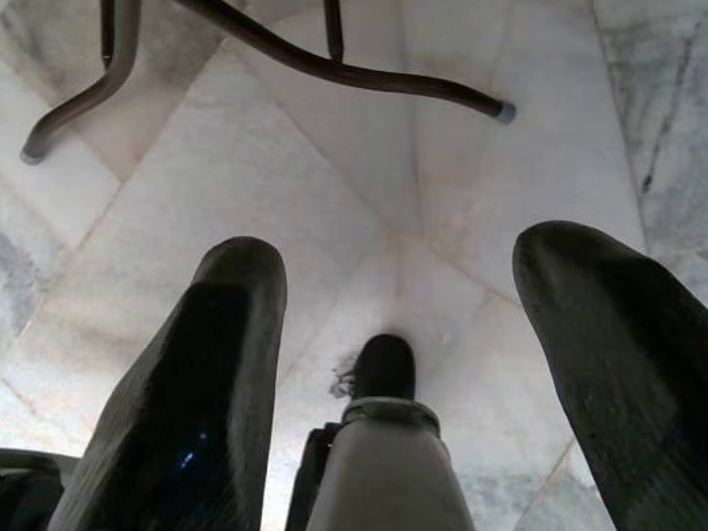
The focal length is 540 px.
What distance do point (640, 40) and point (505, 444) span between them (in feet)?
1.69

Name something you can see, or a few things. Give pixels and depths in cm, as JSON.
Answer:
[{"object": "pale tiled floor", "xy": [510, 167], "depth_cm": 65.9}]

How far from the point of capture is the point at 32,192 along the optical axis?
0.71m

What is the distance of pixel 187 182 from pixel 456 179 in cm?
34.1

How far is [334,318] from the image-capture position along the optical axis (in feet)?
2.17

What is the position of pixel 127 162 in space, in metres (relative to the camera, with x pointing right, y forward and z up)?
(-0.300, 0.702, 0.137)

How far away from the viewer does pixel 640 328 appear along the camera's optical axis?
69 millimetres

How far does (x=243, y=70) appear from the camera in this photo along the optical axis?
69.4cm

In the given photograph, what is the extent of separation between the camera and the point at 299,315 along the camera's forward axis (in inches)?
26.19

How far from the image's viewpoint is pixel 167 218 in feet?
2.27

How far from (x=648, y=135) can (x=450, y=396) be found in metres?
0.39

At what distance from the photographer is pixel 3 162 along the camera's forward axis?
0.72 metres

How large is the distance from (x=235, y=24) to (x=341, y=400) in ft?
1.41

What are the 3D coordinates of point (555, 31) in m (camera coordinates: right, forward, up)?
(0.251, 0.671, 0.293)

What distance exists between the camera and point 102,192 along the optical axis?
0.70 metres

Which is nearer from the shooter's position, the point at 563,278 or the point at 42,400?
the point at 563,278

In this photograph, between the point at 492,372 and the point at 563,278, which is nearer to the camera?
the point at 563,278
